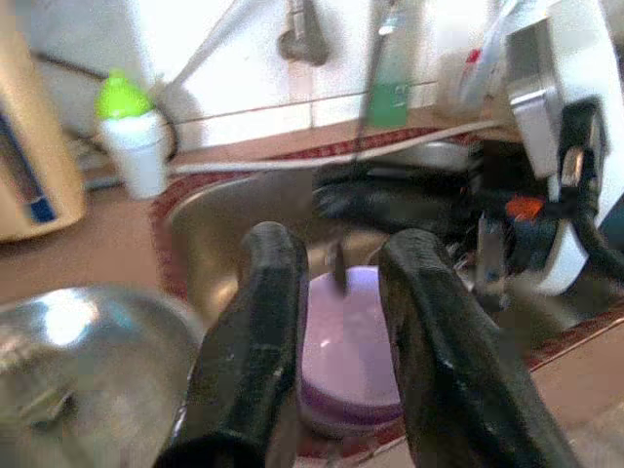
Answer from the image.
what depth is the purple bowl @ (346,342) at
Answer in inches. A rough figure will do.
15

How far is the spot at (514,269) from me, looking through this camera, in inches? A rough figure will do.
7

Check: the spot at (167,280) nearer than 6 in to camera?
no

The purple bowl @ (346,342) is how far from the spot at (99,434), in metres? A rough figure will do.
0.22

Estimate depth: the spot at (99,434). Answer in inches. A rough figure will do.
8

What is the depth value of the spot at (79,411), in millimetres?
208

